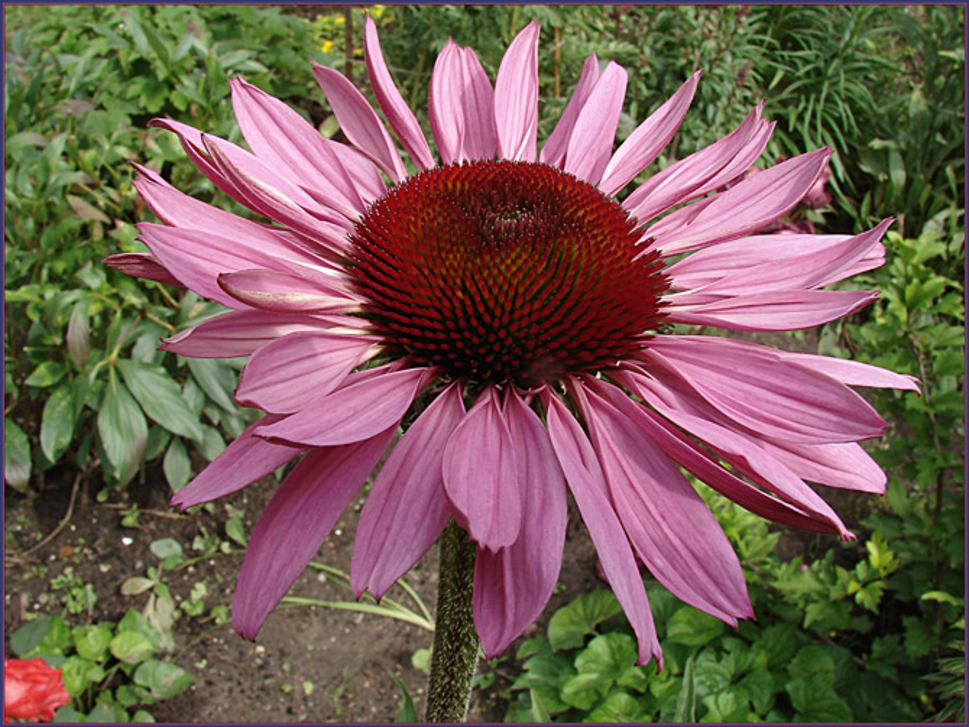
(1) Looking at the pink coneflower flower head seen at <511, 337>, how wide is it?
Solution: 4.0 in
(2) The spiky orange-brown disc florets seen at <504, 273> is how far from the camera?
Solution: 6.6 in
(3) Compute the norm of the vector from the spiky orange-brown disc florets seen at <504, 273> to the pink coneflower flower head seen at <511, 337>.
Solution: 0.4 in
